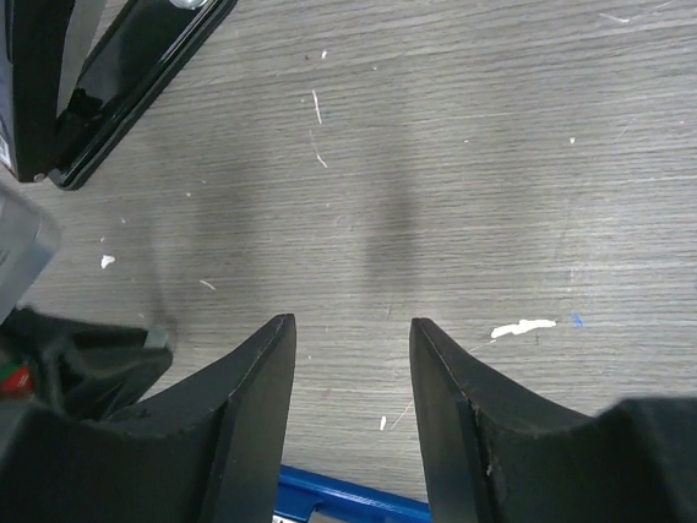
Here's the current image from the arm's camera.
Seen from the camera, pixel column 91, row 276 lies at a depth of 11.3 in.
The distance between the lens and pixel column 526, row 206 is 9.0 in.
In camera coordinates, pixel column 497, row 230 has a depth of 9.2 in.
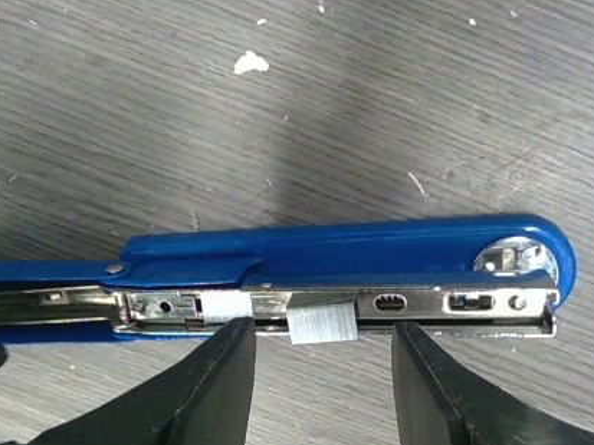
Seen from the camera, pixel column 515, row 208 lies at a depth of 7.1 in.
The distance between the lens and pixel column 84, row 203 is 8.0 in.
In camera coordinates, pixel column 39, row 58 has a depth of 7.5 in.
